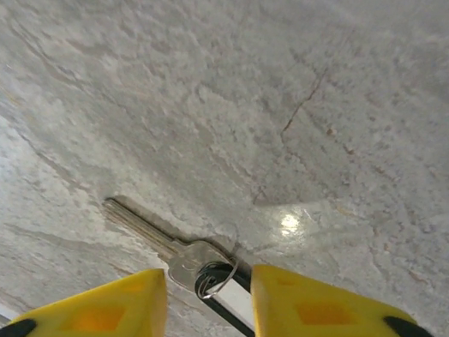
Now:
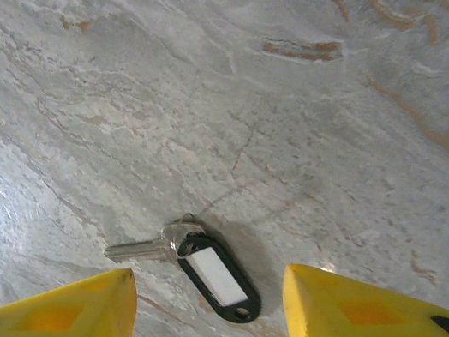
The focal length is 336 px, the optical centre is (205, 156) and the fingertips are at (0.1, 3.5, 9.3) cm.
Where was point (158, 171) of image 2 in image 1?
[179, 126]
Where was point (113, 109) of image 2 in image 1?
[123, 35]
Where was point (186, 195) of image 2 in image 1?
[214, 160]
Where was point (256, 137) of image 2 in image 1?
[324, 89]
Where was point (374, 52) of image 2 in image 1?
out of view
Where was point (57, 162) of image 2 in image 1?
[37, 106]
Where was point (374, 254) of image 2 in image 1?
[442, 242]
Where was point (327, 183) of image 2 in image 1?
[406, 156]
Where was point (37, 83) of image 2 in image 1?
out of view
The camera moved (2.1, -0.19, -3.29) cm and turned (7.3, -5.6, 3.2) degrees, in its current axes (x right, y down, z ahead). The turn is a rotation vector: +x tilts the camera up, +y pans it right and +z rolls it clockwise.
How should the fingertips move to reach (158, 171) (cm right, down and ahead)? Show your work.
Match in image 1: (179, 126)
Lens distortion: small
Corrected for the turn = (179, 126) rotated by (-7.3, 5.6, -3.2) degrees = (212, 170)
Parallax in x = 212 − 158 = 54 px
Pixels from centre = 212 − 205 = 7 px
Depth = (focal length × move right − pixels from centre × move ahead) / parallax = (336 × 2.1 − 7 × (-3.29)) / 54 = (705.6 − (-23.03)) / 54 = 728.63 / 54 = 13.5 cm
Right of the camera = (x − centre x) × depth / focal length = (158 − 205) × 13.5 / 336 = -1.9 cm
Down from the camera = (y − centre y) × depth / focal length = (171 − 156) × 13.5 / 336 = 0.6 cm
From the fingertips = (right, down, depth) − fingertips = (-1.9, 0.6, 13.5) − (0.1, 3.5, 9.3) = (-2.0, -2.9, 4.2) cm
If I closed now, would that point be between the fingertips? no
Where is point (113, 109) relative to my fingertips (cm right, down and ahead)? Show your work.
Match in image 1: (123, 35)
Lens distortion: small
Corrected for the turn = (123, 35) rotated by (-7.3, 5.6, -3.2) degrees = (154, 87)
Parallax in x = 154 − 113 = 41 px
Pixels from centre = 154 − 205 = -51 px
Depth = (focal length × move right − pixels from centre × move ahead) / parallax = (336 × 2.1 − (-51) × (-3.29)) / 41 = (705.6 − 167.79) / 41 = 537.81 / 41 = 13.1 cm
Right of the camera = (x − centre x) × depth / focal length = (113 − 205) × 13.1 / 336 = -3.6 cm
Down from the camera = (y − centre y) × depth / focal length = (109 − 156) × 13.1 / 336 = -1.8 cm
From the fingertips = (right, down, depth) − fingertips = (-3.6, -1.8, 13.1) − (0.1, 3.5, 9.3) = (-3.7, -5.3, 3.8) cm
If I closed now, would that point be between the fingertips? no
